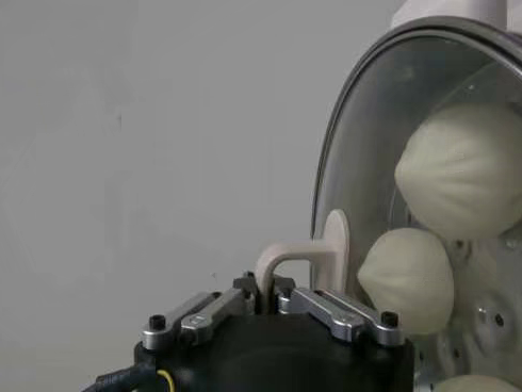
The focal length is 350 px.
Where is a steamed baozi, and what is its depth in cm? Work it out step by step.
Location: (469, 162)
Opposite edges: (466, 104), (466, 239)
Size in pixels = 239 - 104 = 135 px
Real size ~ 7.0 cm
Distance from the camera = focal length * real size / size in pixels = 350 * 7.0 / 135 = 18.1 cm
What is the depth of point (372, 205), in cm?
30.1
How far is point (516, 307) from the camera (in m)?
0.181
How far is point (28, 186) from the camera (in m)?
0.491
